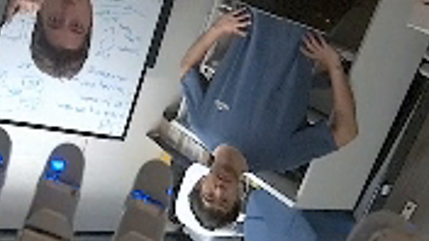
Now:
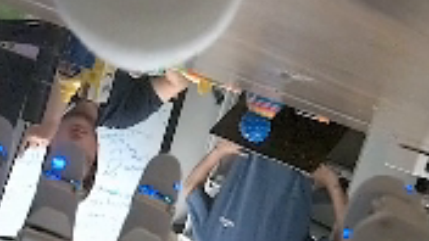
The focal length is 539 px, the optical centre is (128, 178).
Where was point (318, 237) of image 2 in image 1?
[314, 121]
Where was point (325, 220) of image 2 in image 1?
[324, 107]
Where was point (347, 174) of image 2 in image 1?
[351, 55]
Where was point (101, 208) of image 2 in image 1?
[92, 91]
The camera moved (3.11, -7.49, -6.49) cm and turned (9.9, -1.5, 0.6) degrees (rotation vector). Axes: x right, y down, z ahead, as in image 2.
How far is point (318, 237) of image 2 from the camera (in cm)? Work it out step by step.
Match in image 1: (314, 121)
Lens distortion: small, but non-square pixels can throw off triangulation
Estimated depth ≈ 252.7 cm
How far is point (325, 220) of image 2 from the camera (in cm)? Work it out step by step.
Match in image 1: (324, 107)
Lens distortion: small, but non-square pixels can throw off triangulation
Estimated depth ≈ 252.0 cm
